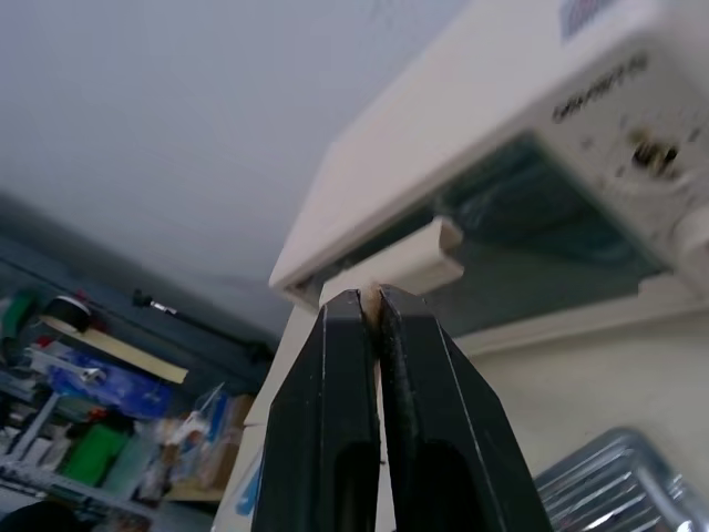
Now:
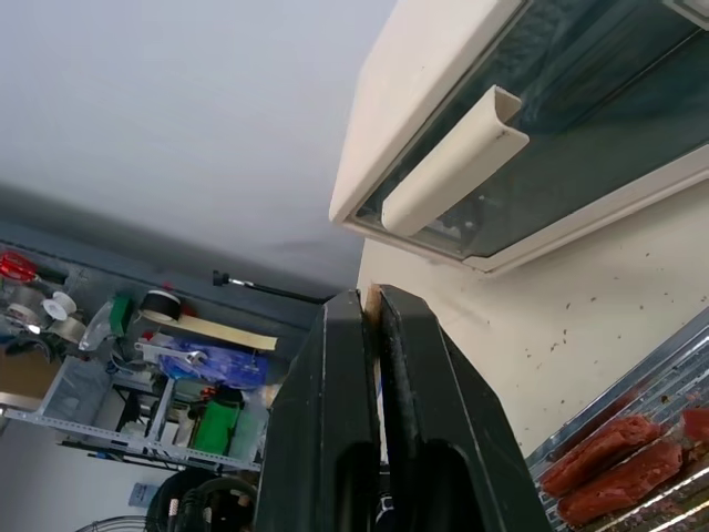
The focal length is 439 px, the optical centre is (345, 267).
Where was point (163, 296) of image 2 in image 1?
[72, 304]
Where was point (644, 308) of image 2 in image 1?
[534, 428]
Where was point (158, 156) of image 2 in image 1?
[107, 164]
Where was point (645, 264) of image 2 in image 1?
[541, 388]
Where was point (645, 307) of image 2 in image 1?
[535, 428]
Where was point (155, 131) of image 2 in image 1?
[110, 140]
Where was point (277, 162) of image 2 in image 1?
[228, 199]
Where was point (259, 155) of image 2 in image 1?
[212, 188]
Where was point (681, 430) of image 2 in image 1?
out of view
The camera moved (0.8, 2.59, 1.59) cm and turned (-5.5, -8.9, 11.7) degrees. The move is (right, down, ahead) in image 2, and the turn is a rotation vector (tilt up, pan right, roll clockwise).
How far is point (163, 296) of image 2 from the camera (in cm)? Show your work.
Same point in image 1: (72, 304)
Lens distortion: small
With the camera's turn undone = (72, 304) rotated by (5.5, 8.9, -11.7) degrees = (168, 304)
Shift in y = 304 - 296 = 8 px, too small to triangulate
Estimated depth ≈ 127.2 cm
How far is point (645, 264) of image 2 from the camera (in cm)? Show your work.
Same point in image 1: (541, 388)
Lens distortion: small
With the camera's turn undone = (541, 388) rotated by (5.5, 8.9, -11.7) degrees = (643, 301)
Shift in y = 301 - 264 = 37 px
Pixels from centre = 301 - 267 = 34 px
Depth = (focal length · move down - pixels from centre · move ahead) / shift = (439 · 2.59 - 34 · 1.59) / 37 = (1137.01 - 54.06) / 37 = 1082.95 / 37 = 29.3 cm
